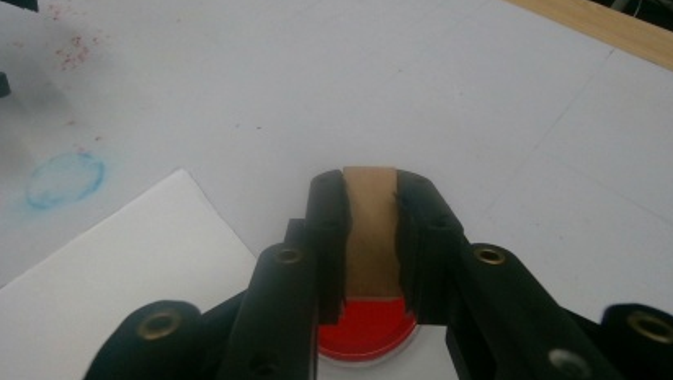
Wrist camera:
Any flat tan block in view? Yes.
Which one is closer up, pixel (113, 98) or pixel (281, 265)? Pixel (281, 265).
